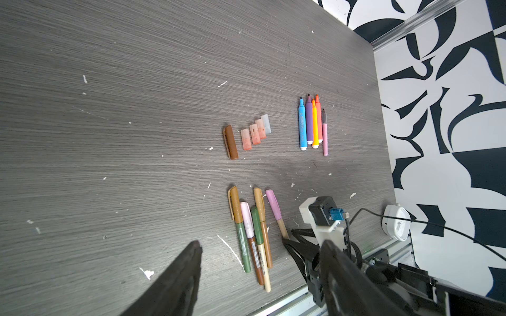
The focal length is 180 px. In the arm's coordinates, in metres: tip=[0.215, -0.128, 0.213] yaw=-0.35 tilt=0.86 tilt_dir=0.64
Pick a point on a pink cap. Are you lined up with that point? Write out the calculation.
Pink cap: at (275, 206)
Where the gripper would land if lowered straight down: (183, 215)
Offset right in the picture ≈ 0.166 m
Offset up in the picture ≈ 0.006 m
Picture right, in the arm's axes = (cos(yaw), sin(yaw)) = (cos(-0.35), sin(-0.35)) = (0.939, -0.343)
Picture up, in the arm's axes = (-sin(yaw), cos(yaw)) = (0.343, 0.939)
Move = offset right * picture right + offset up * picture up = 0.166 * (0.939, -0.343) + 0.006 * (0.343, 0.939) = (0.158, -0.051) m
Goal = tip + move = (0.215, -0.128) + (0.158, -0.051) = (0.373, -0.179) m
Distance to move = sqrt(0.158^2 + (-0.051)^2) = 0.166 m
Lined up (within 0.02 m)? 0.166 >= 0.02, so no
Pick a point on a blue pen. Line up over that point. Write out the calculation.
Blue pen: at (303, 137)
Where the gripper would land if lowered straight down: (183, 215)
Offset right in the picture ≈ 0.247 m
Offset up in the picture ≈ 0.148 m
Picture right, in the arm's axes = (cos(yaw), sin(yaw)) = (cos(-0.35), sin(-0.35)) = (0.939, -0.343)
Picture up, in the arm's axes = (-sin(yaw), cos(yaw)) = (0.343, 0.939)
Move = offset right * picture right + offset up * picture up = 0.247 * (0.939, -0.343) + 0.148 * (0.343, 0.939) = (0.283, 0.054) m
Goal = tip + move = (0.215, -0.128) + (0.283, 0.054) = (0.498, -0.074) m
Distance to move = sqrt(0.283^2 + 0.054^2) = 0.288 m
Lined up already (within 0.02 m)? 0.288 >= 0.02, so no
